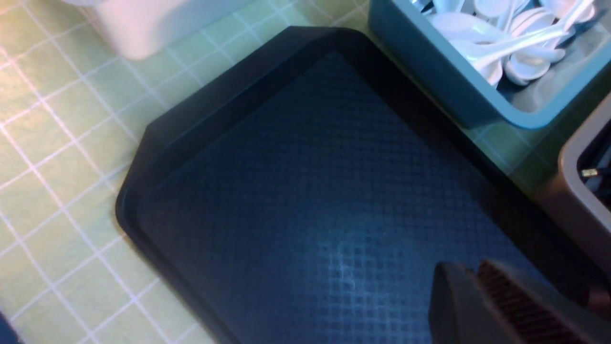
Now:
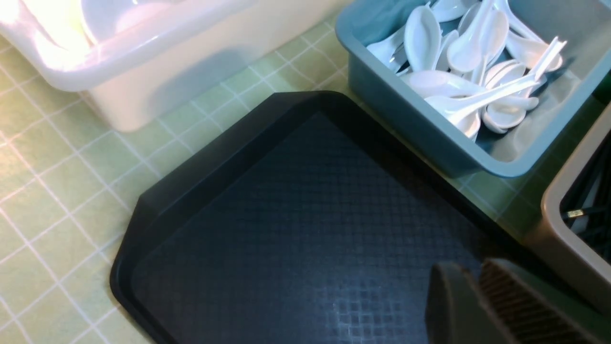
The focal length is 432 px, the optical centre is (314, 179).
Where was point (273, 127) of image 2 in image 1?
[287, 64]
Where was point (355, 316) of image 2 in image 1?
[358, 260]
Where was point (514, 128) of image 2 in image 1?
[536, 80]
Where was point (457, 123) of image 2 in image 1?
[479, 69]
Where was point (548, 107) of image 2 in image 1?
[573, 61]
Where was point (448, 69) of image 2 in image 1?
[474, 13]
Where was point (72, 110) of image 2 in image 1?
[78, 32]
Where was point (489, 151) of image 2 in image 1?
[510, 100]
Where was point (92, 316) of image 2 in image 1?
[97, 243]
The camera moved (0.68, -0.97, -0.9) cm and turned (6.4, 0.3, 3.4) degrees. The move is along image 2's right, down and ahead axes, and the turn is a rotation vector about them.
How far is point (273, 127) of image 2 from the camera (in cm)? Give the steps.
Same point in image 1: (287, 64)
Lens distortion: small
With the camera's turn undone = (287, 64) rotated by (-6.4, -0.3, -3.4) degrees = (280, 116)
Disparity in y = 116 − 127 = -11 px
Pixels from centre = 116 − 179 = -63 px
Depth = (focal length × move down − pixels from centre × move ahead) ÷ disparity = (432 × (-0.97) − (-63) × (-0.9)) ÷ (-11) = (-419.04 − 56.7) ÷ (-11) = -475.74 ÷ (-11) = 43.2 cm
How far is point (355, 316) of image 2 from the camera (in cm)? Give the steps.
Same point in image 1: (358, 260)
Lens distortion: small
With the camera's turn undone = (358, 260) rotated by (-6.4, -0.3, -3.4) degrees = (363, 308)
Disparity in x = 363 − 355 = 8 px, too small to triangulate
Depth by eye ≈ 39.4 cm
